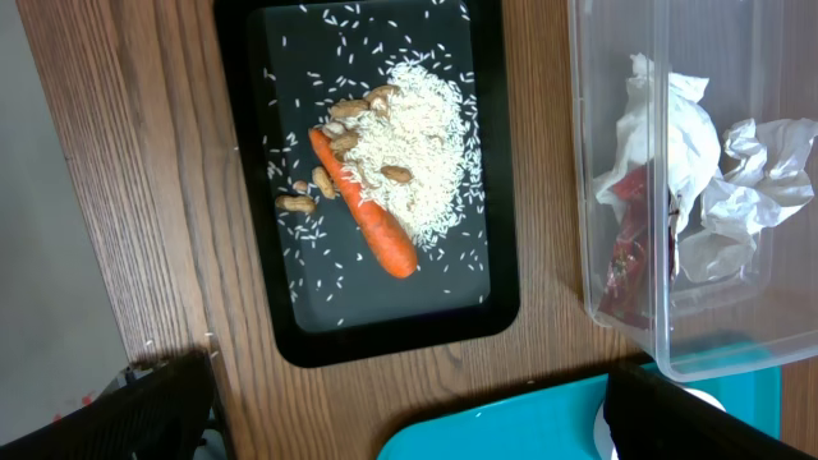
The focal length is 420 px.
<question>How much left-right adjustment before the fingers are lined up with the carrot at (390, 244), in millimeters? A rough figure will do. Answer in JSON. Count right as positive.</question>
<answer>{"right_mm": -15}</answer>
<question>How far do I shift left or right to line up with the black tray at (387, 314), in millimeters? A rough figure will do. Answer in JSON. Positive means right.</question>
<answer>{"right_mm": -19}</answer>
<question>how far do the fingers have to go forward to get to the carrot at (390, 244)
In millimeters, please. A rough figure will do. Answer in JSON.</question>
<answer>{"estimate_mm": 204}</answer>
